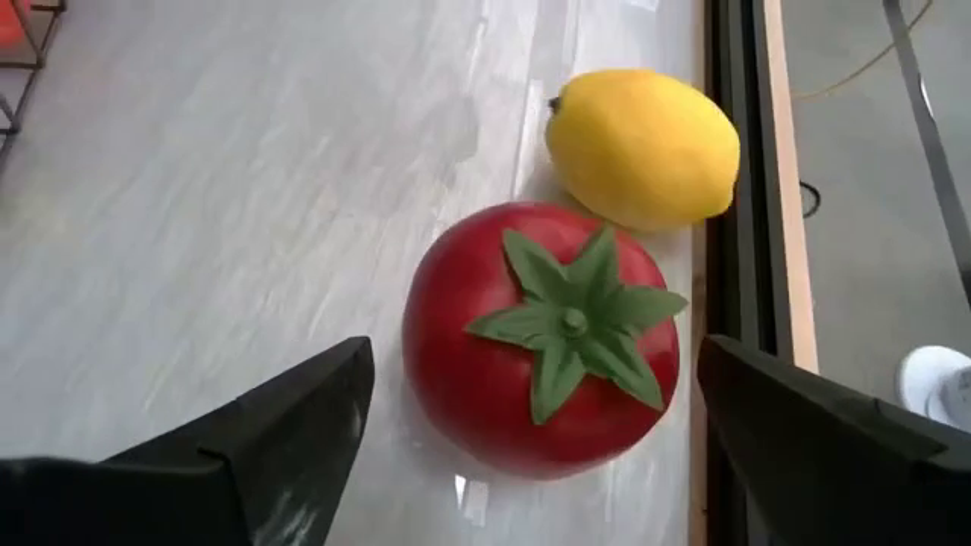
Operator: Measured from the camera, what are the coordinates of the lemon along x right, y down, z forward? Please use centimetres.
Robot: [4.8, -4.4, 15.7]
